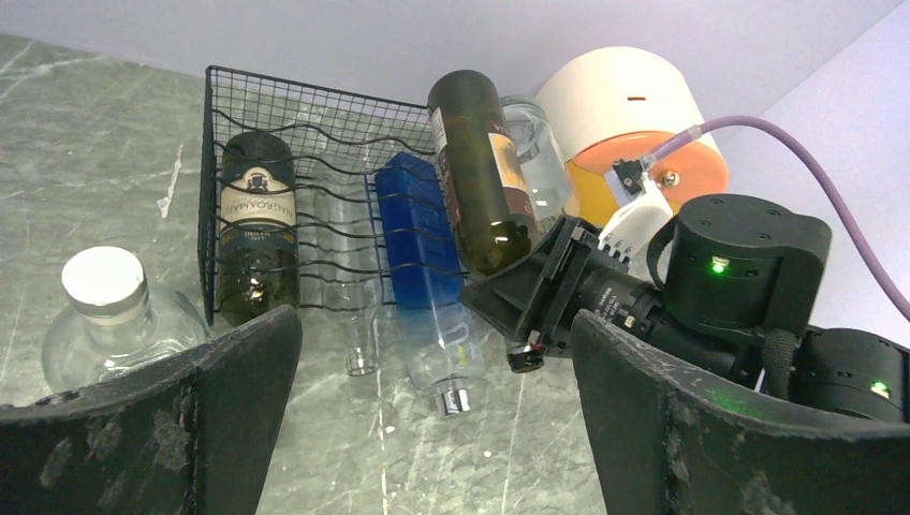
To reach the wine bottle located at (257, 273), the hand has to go left.
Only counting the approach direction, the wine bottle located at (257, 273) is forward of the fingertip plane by 6.9 inches.
